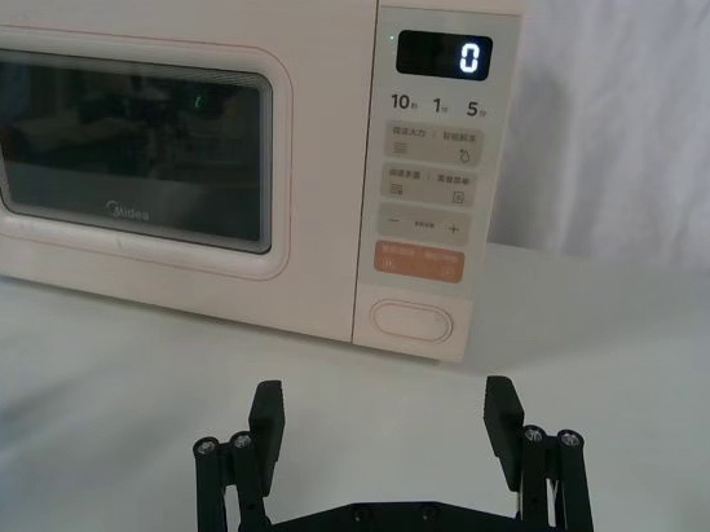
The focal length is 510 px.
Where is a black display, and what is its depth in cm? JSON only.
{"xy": [431, 53], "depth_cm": 28.9}
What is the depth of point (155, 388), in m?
0.334
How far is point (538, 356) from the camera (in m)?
0.400
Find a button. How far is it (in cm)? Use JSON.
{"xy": [417, 321], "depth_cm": 35.6}
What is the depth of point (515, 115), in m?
0.632
